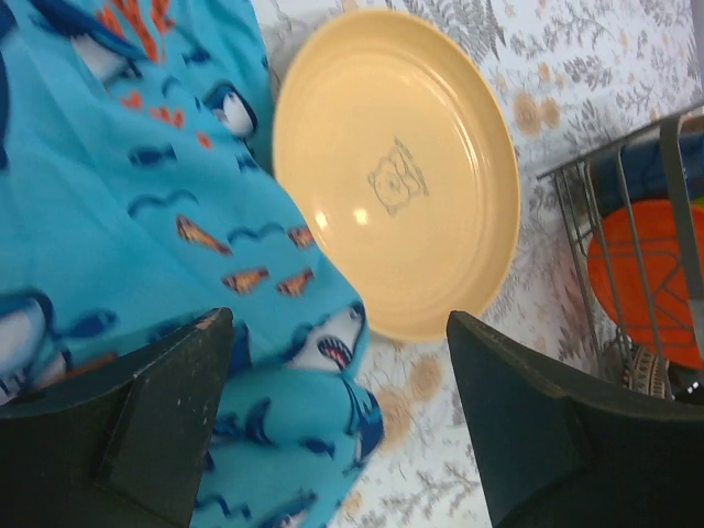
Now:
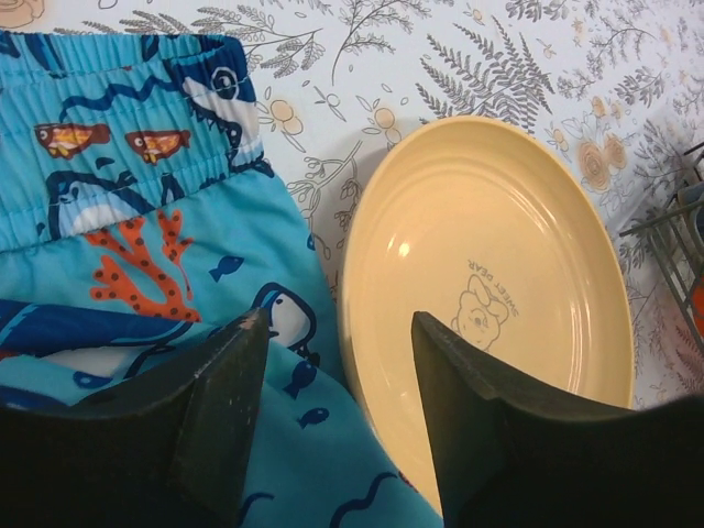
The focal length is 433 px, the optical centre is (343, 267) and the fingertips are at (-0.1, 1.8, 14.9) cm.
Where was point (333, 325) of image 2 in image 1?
[269, 135]
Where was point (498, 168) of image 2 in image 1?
[435, 75]
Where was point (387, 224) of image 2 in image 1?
[324, 78]
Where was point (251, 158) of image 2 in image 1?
out of view
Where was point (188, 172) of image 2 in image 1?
out of view
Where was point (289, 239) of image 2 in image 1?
[248, 52]
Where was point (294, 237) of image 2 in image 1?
[252, 52]
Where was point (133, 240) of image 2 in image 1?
out of view
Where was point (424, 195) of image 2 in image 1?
[364, 70]
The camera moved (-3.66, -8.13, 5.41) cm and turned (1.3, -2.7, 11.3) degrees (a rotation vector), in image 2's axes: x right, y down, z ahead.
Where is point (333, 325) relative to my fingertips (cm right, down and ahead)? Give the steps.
Same point in image 1: (269, 135)
Lens distortion: small
Without the rotation = (269, 135) rotated by (-1.3, 2.7, -11.3) degrees = (267, 161)
Parallax in y = 161 - 325 = -164 px
Pixels from centre = 161 - 267 = -106 px
Depth = (focal length * move down - pixels from centre * move ahead) / parallax = (433 * (-8.13) - (-106) * 5.41) / (-164) = (-3520.29 - (-573.46)) / (-164) = -2946.83 / (-164) = 18.0 cm
Right of the camera = (x - centre x) * depth / focal length = (333 - 343) * 18.0 / 433 = -0.4 cm
Down from the camera = (y - centre y) * depth / focal length = (325 - 267) * 18.0 / 433 = 2.4 cm
Offset = (right, down, depth) - fingertips = (-0.4, 2.4, 18.0) - (-0.1, 1.8, 14.9) = (-0.3, 0.6, 3.1) cm
Between the fingers? no
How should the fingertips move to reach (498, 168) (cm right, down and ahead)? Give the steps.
Same point in image 1: (435, 75)
Lens distortion: small
Without the rotation = (435, 75) rotated by (-1.3, 2.7, -11.3) degrees = (417, 69)
Parallax in y = 69 - 168 = -99 px
Pixels from centre = 69 - 267 = -198 px
Depth = (focal length * move down - pixels from centre * move ahead) / parallax = (433 * (-8.13) - (-198) * 5.41) / (-99) = (-3520.29 - (-1071.18)) / (-99) = -2449.11 / (-99) = 24.7 cm
Right of the camera = (x - centre x) * depth / focal length = (498 - 343) * 24.7 / 433 = 8.8 cm
Down from the camera = (y - centre y) * depth / focal length = (168 - 267) * 24.7 / 433 = -5.6 cm
Offset = (right, down, depth) - fingertips = (8.8, -5.6, 24.7) - (-0.1, 1.8, 14.9) = (8.9, -7.4, 9.8) cm
Between the fingers? no
